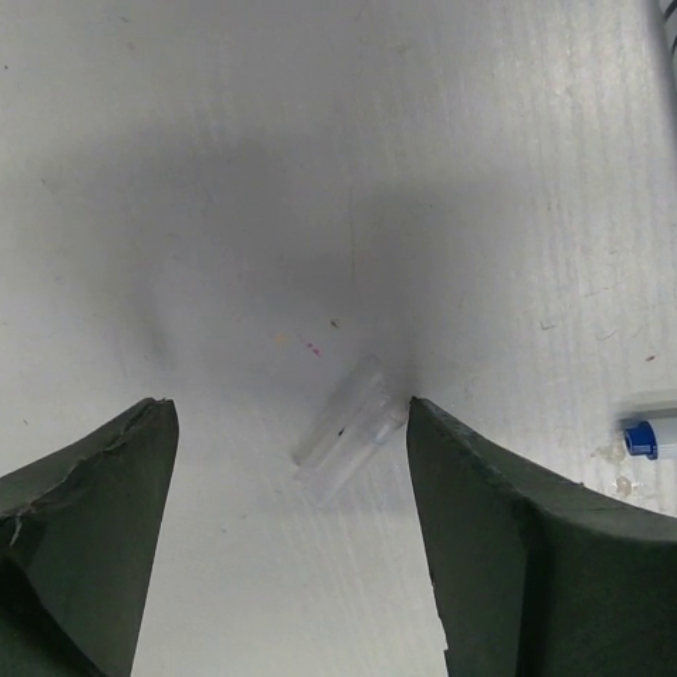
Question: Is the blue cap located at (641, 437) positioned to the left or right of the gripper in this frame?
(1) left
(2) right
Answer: (2) right

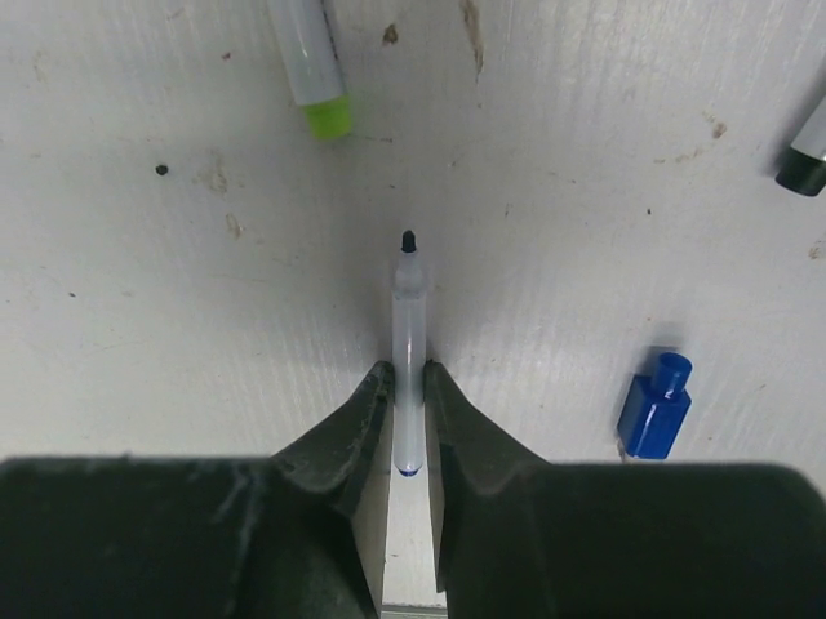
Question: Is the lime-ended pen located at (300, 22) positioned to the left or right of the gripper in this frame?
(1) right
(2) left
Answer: (2) left

